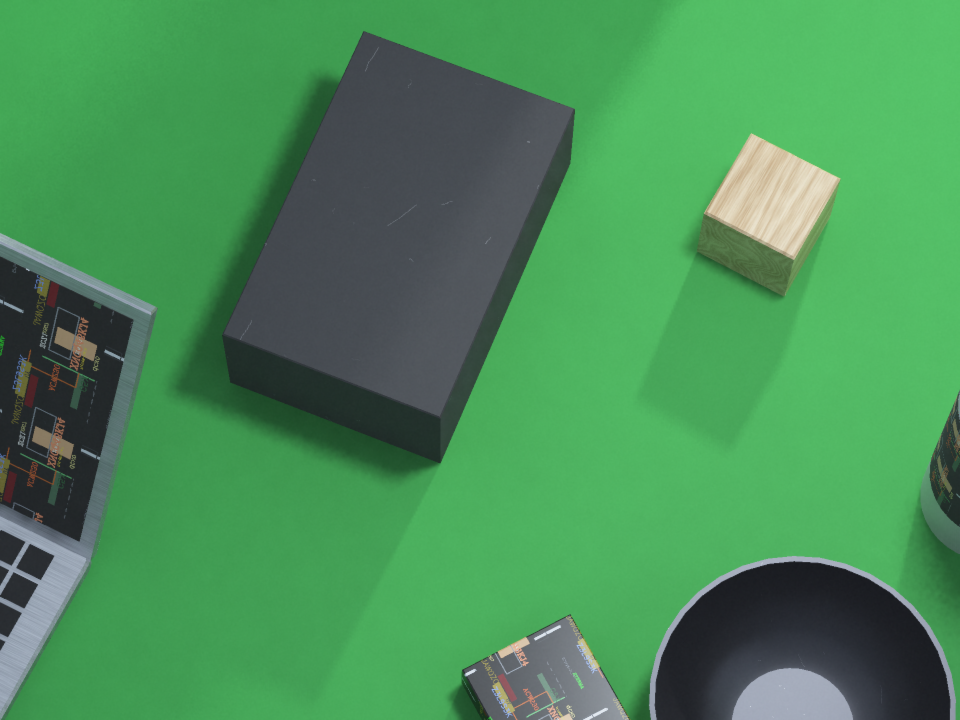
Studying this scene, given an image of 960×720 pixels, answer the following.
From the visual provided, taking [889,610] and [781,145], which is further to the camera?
[781,145]

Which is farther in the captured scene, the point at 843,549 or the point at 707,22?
the point at 707,22

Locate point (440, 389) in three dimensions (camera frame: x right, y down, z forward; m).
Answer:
(-0.022, 0.017, 1.840)

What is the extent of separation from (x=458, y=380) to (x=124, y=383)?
0.19 metres

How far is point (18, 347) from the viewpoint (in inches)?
71.11

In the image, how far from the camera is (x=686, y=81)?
6.553 ft

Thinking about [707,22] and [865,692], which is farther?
[707,22]

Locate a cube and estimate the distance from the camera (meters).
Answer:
(767,214), 1.901 meters

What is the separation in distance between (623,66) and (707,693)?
40.1cm

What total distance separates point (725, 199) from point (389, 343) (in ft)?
0.72

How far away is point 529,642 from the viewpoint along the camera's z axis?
1838mm

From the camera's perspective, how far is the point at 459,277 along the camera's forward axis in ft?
6.12

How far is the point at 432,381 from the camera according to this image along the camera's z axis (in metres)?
1.84

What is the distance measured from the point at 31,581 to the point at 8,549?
0.078ft

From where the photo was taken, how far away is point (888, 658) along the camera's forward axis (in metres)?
1.84

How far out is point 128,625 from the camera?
1.87 m

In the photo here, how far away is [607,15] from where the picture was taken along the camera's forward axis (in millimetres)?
2013

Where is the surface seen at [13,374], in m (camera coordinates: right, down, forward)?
(-0.260, 0.008, 1.818)
